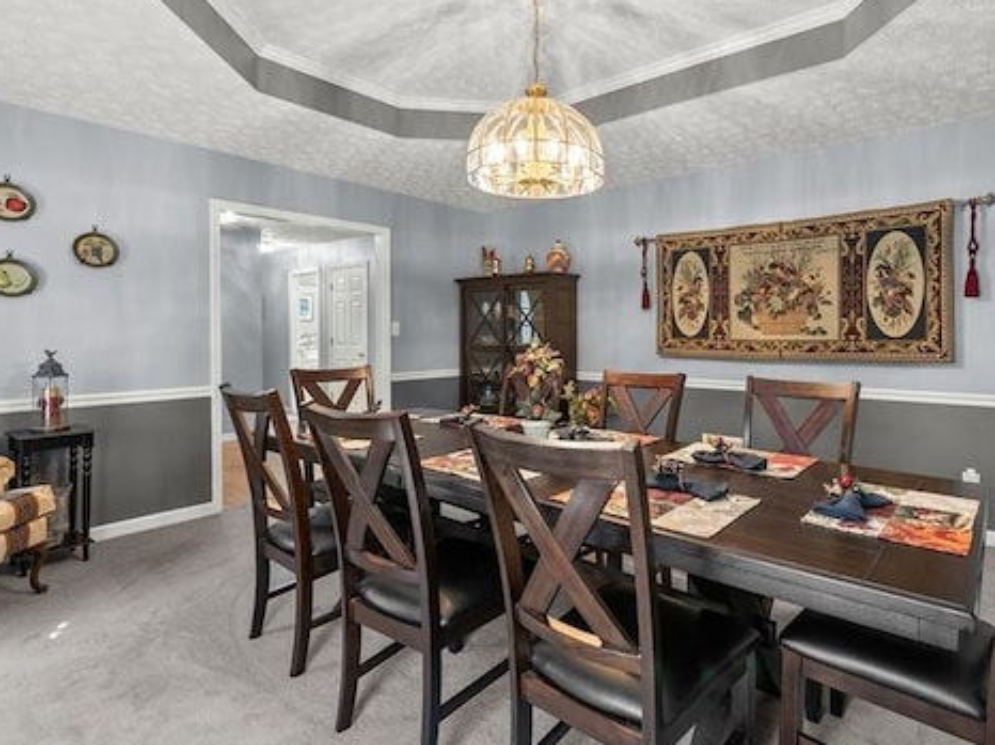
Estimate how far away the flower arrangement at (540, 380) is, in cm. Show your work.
Edge pixels: (536, 337), (536, 420)
Physical span ~ 33.7 cm
Span in pixels = 420 - 337 = 83 px
Focal length ~ 590 px
Depth = focal length * physical span / span in pixels = 590 * 33.7 / 83 = 239.6 cm
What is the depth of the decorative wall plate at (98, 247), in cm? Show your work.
Edge pixels: (71, 247), (119, 247)
Physical span ~ 28.0 cm
Span in pixels = 119 - 71 = 48 px
Depth = focal length * physical span / span in pixels = 590 * 28.0 / 48 = 344.2 cm
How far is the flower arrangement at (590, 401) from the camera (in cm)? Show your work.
Edge pixels: (565, 404), (611, 404)
Physical span ~ 19.5 cm
Span in pixels = 611 - 565 = 46 px
Depth = focal length * physical span / span in pixels = 590 * 19.5 / 46 = 250.1 cm
